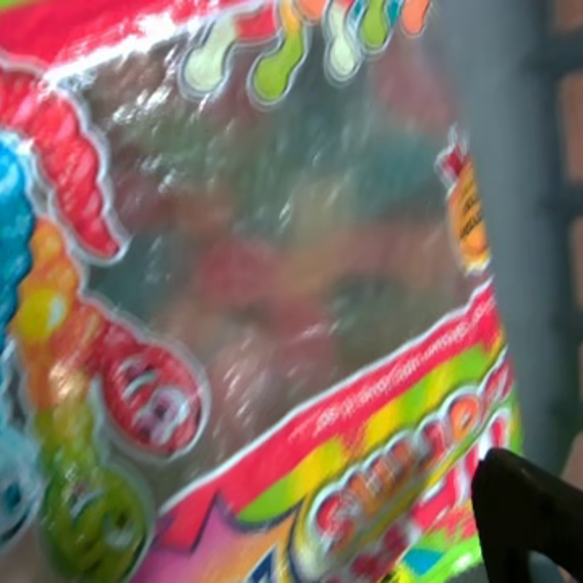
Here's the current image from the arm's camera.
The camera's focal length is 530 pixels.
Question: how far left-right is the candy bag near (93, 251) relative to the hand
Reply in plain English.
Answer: Taken left-right from the claw, the candy bag near (93, 251) is located 1.7 centimetres to the left.

